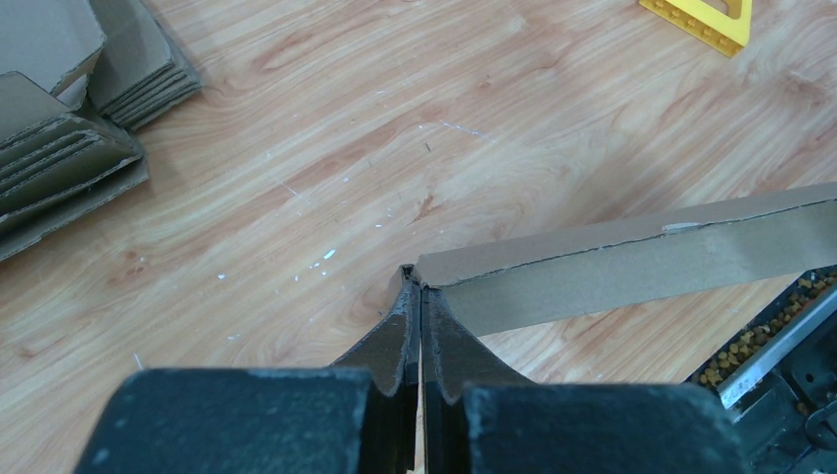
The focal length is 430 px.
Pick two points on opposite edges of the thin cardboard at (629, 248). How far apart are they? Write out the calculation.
Physical size ≈ 3.3 cm
Endpoints: (624, 219), (639, 302)
Size in pixels = √((639 − 624)² + (302 − 219)²) = 84 px
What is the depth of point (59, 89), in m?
0.207
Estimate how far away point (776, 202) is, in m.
0.166
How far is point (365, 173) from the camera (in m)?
0.304
